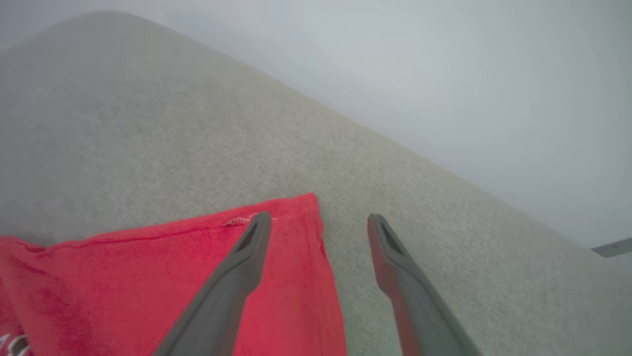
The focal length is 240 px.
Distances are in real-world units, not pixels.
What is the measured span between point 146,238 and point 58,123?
0.614 ft

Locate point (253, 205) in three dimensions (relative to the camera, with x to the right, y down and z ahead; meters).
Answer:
(-0.054, 0.024, 0.210)

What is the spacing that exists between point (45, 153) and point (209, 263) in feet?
0.70

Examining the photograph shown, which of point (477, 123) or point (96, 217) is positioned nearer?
point (96, 217)

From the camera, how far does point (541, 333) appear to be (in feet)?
0.59

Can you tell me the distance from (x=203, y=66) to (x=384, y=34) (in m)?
0.24

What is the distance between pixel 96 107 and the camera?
0.26 m

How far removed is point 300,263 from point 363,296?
53 mm

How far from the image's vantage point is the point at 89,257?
18.4 cm

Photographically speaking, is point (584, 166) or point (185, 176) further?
point (584, 166)

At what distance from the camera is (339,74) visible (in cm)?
40.2

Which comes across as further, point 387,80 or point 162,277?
point 387,80

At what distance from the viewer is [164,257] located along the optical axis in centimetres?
18.7

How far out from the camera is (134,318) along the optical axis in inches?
6.53

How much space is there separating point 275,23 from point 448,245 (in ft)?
1.33

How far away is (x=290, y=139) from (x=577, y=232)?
470mm

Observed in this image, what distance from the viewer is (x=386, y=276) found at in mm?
82

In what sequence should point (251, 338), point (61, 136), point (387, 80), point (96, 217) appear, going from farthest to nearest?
1. point (387, 80)
2. point (61, 136)
3. point (96, 217)
4. point (251, 338)

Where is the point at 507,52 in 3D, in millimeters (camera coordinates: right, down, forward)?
(210, -137, 261)

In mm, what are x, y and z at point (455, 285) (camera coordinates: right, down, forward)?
(111, 85, 193)

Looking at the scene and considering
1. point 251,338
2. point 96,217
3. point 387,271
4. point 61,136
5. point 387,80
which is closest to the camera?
point 387,271

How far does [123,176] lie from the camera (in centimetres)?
22.0

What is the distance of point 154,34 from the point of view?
0.35m
